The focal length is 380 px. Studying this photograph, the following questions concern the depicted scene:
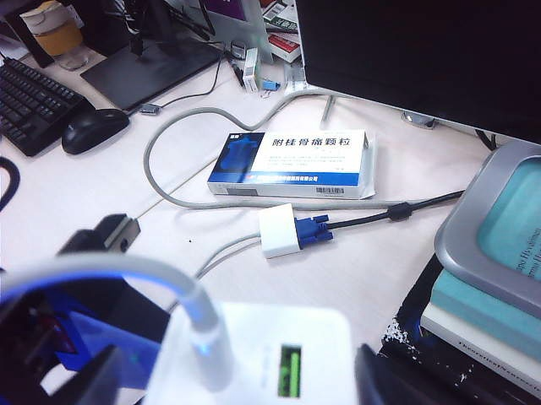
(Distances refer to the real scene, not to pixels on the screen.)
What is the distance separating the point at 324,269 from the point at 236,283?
9.4 centimetres

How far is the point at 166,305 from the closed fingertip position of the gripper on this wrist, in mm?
339

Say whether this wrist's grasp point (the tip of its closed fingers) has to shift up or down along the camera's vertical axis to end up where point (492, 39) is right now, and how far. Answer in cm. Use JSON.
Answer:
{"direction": "up", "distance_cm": 11.7}

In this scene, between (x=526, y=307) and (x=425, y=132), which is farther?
(x=425, y=132)

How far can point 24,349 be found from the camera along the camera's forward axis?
128 millimetres

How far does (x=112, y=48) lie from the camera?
869 mm

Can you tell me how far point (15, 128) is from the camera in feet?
2.212

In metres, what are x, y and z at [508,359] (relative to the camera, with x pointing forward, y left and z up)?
(0.244, -0.147, -0.100)

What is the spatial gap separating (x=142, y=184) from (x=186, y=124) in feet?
0.441

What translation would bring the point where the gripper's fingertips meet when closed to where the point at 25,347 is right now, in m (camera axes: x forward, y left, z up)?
(0.033, 0.075, -0.012)

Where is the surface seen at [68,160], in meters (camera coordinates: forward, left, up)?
(0.628, 0.337, 0.066)

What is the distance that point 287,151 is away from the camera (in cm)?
49.3

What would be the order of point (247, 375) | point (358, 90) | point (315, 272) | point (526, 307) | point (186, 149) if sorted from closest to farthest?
point (247, 375) < point (526, 307) < point (358, 90) < point (315, 272) < point (186, 149)

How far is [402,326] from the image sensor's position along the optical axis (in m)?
0.294

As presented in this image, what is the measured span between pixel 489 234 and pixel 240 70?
1.757 ft

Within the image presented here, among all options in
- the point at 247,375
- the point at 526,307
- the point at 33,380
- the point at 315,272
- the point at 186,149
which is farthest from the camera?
the point at 186,149

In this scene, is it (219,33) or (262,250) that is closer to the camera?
(262,250)

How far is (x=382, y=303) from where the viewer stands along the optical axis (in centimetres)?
36.0

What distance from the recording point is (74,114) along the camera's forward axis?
67.5 cm

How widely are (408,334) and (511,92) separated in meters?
0.181

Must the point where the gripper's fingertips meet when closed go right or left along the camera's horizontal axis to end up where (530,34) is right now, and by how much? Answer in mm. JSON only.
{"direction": "right", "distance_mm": 127}

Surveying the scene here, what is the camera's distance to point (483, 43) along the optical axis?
0.194 meters

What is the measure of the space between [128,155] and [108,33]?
0.499 metres

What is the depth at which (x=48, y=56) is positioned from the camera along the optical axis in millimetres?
896

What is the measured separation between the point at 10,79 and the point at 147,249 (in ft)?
1.954

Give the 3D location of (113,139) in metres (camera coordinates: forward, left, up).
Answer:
(0.640, 0.268, 0.102)
